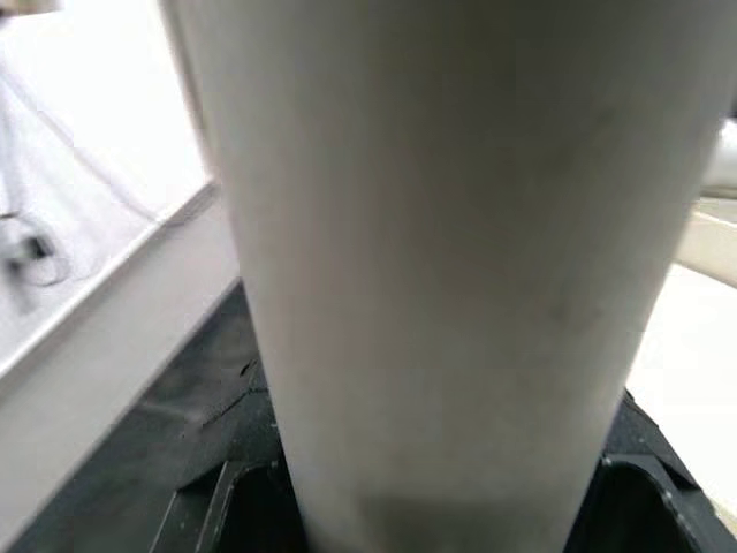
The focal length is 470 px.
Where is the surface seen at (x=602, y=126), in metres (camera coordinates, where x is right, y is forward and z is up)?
(0.021, 0.040, 0.013)

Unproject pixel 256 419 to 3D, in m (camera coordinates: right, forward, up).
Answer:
(-0.015, 0.065, -0.020)

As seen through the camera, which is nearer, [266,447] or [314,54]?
[314,54]

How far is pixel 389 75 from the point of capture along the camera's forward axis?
3.8 centimetres

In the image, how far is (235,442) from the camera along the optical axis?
62 millimetres

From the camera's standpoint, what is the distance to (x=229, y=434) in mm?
64

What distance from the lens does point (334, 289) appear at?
0.047m

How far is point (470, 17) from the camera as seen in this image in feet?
0.119

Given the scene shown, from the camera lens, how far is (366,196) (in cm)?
4.3

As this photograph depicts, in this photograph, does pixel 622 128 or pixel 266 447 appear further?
pixel 266 447

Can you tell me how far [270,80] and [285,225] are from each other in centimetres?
1.3

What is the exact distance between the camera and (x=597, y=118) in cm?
4.0

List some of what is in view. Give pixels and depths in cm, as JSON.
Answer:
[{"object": "leg", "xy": [439, 254], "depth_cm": 4.3}]

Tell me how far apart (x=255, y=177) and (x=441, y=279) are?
20 mm

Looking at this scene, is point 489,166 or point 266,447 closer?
point 489,166

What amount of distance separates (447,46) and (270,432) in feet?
0.168

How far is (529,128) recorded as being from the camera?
4.0 cm
